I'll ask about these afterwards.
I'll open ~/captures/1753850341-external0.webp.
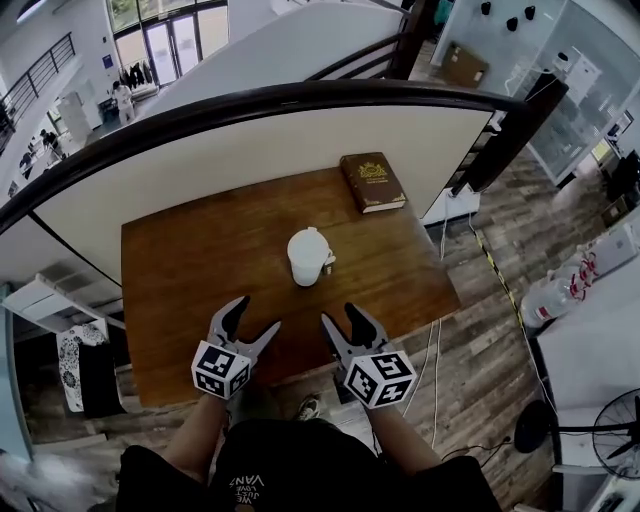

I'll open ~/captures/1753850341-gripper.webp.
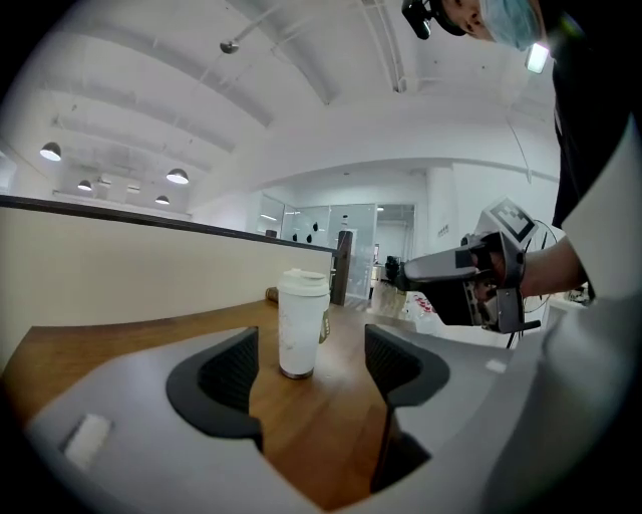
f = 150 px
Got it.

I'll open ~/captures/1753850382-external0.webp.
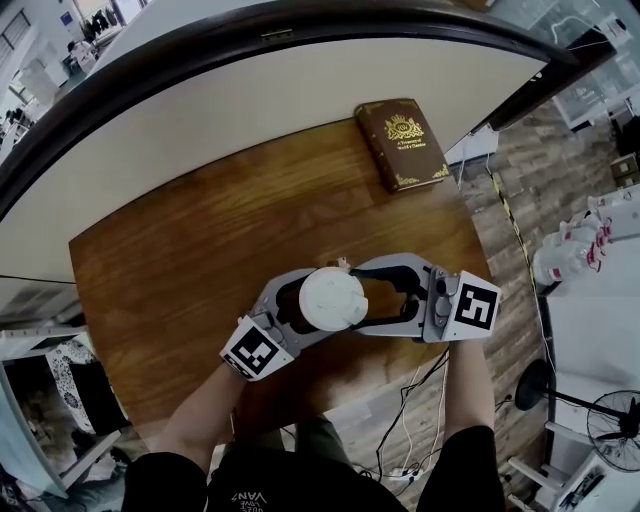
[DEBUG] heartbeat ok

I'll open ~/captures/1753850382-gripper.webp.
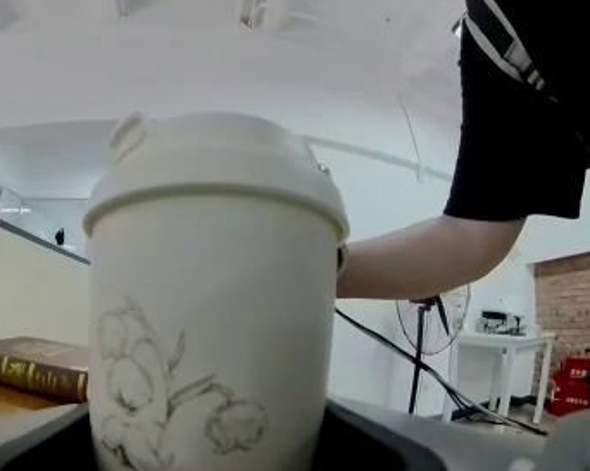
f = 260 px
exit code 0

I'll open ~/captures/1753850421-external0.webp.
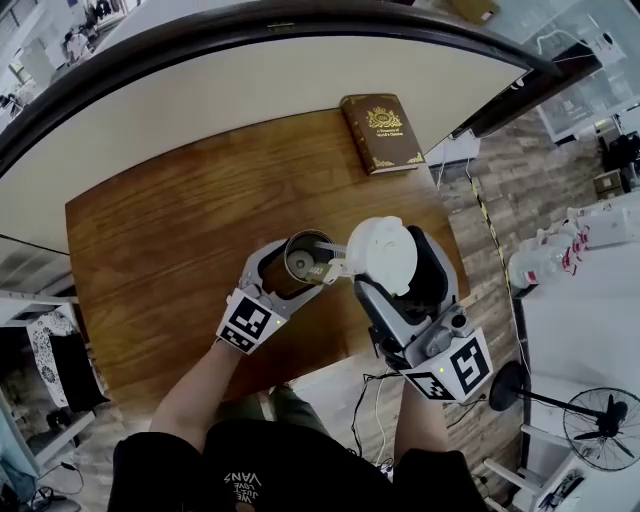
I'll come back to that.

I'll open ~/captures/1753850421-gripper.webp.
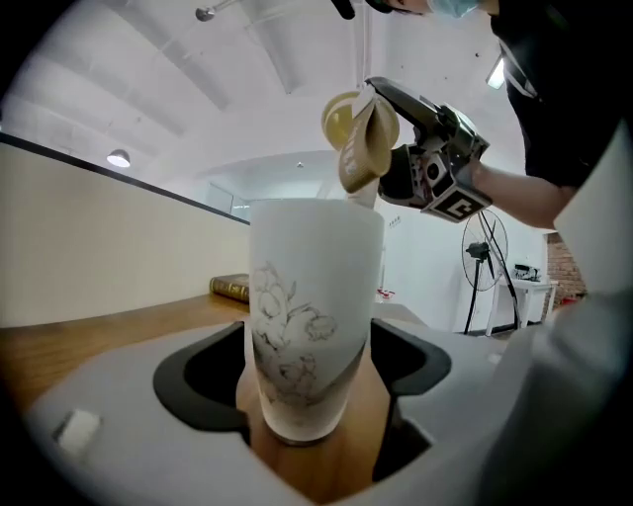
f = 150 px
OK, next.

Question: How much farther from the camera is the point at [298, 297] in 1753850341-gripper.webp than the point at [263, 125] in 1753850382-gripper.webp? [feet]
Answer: 0.5 feet

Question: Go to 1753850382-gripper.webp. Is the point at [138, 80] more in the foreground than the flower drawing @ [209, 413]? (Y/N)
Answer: N

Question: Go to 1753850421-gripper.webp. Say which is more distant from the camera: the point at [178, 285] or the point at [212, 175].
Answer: the point at [212, 175]

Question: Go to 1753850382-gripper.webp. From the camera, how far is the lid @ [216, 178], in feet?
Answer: 0.2 feet

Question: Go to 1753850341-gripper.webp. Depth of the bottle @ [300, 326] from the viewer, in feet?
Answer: 0.7 feet

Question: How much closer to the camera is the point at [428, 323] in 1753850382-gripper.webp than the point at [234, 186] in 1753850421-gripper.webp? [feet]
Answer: 6.2 feet

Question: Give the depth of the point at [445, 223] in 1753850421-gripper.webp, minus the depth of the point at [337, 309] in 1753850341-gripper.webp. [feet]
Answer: 2.4 feet

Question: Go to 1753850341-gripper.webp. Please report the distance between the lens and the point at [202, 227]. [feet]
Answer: 1.3 feet

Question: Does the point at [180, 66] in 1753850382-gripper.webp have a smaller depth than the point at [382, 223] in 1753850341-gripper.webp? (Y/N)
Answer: Y

